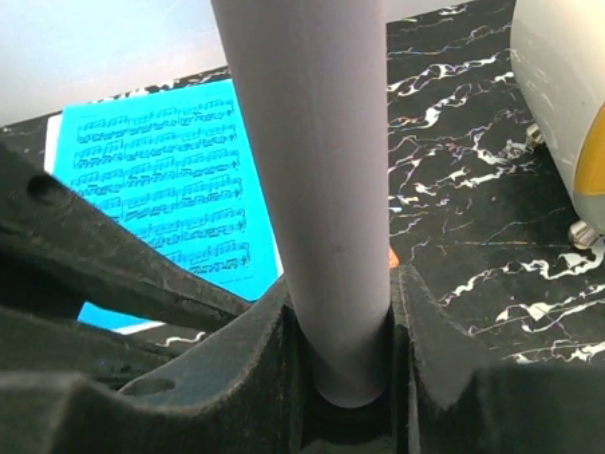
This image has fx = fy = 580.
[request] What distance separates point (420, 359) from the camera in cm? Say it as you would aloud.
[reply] eight centimetres
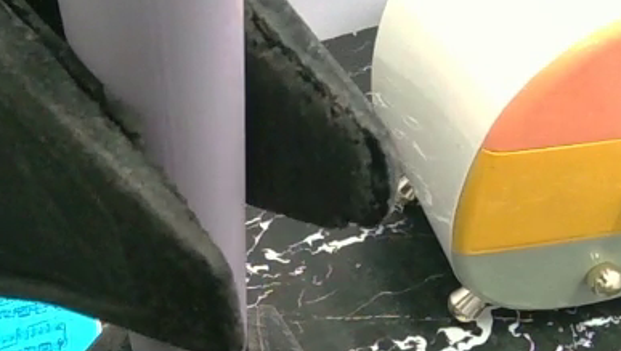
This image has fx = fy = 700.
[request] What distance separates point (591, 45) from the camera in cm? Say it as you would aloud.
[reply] thirty-six centimetres
